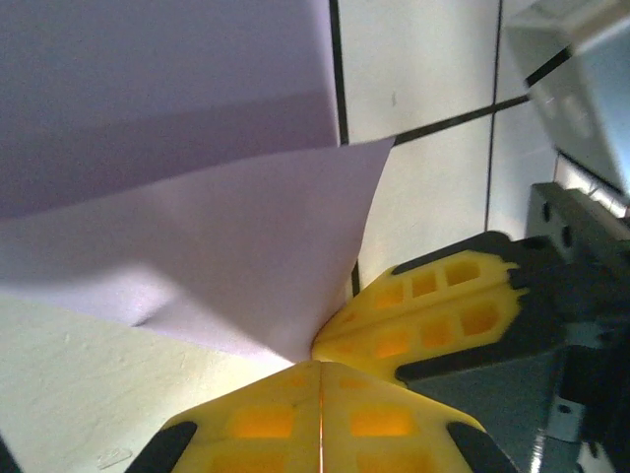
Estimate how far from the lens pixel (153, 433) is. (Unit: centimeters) 9.5 centimeters
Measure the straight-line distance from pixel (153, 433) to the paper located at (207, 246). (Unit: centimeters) 4.8 centimeters
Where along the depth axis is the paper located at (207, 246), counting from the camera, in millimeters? 93 millimeters
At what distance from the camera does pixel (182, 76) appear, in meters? 0.081 meters
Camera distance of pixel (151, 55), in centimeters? 7.6 centimeters
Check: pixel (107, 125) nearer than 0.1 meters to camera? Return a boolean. true
